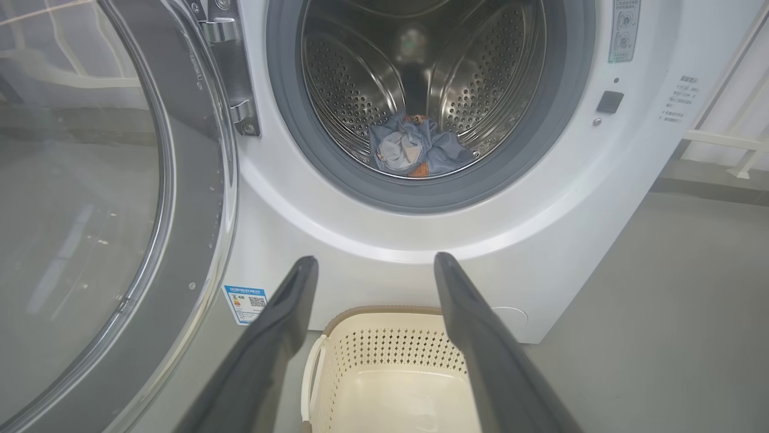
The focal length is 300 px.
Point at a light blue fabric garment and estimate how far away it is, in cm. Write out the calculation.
Position in the image: (407, 143)
Edge pixels: (370, 144), (459, 142)
Apparent size = sqrt((459 - 370)**2 + (144 - 142)**2) = 89 px
Physical size ~ 14.6 cm
Distance = focal length * physical size / apparent size = 300 * 14.6 / 89 = 49.2 cm
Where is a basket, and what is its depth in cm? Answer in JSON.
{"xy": [386, 380], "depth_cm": 49.8}
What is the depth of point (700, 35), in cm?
24.6
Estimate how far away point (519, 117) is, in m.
0.37
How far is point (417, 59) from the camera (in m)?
0.60
